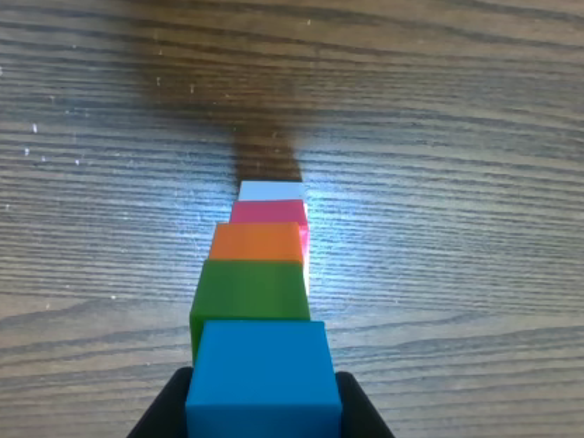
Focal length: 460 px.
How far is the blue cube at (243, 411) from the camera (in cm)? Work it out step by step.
Actual size ≈ 2.5 cm
Endpoints: (186, 411), (340, 411)
Size in pixels = 340 - 186 = 154 px
Distance from the camera = focal length × actual size / size in pixels = 460 × 2.5 / 154 = 7.5 cm
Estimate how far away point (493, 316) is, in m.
0.223
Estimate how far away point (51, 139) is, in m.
0.187
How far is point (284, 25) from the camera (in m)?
0.169
